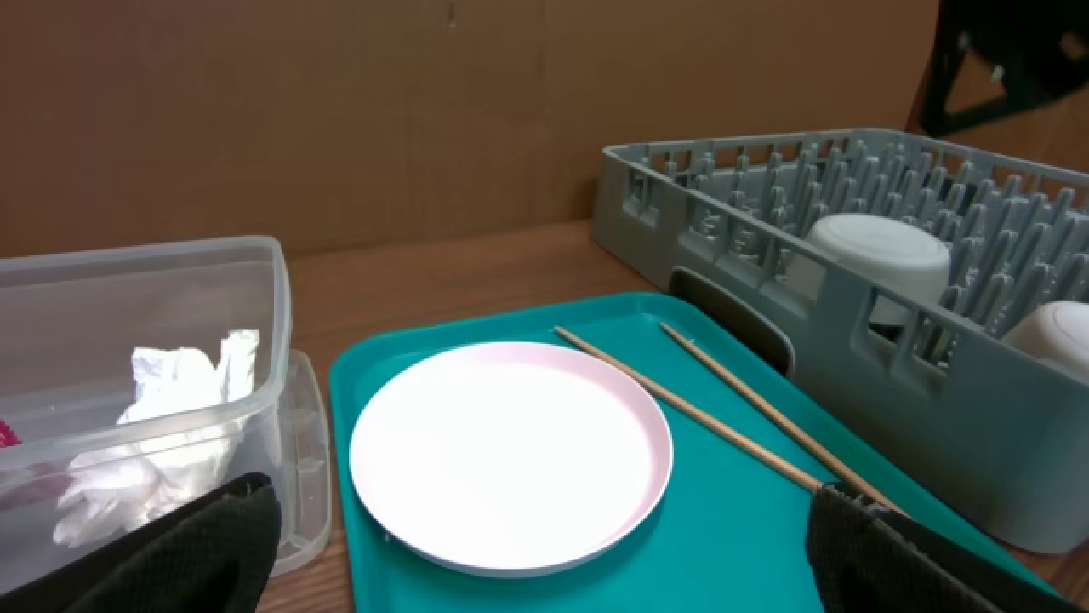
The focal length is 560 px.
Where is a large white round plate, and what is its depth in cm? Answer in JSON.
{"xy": [513, 450], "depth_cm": 33.8}
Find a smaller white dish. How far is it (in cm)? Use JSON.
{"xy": [882, 247], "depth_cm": 41.3}
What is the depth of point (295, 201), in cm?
55.3
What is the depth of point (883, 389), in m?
0.351
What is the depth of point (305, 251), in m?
0.580
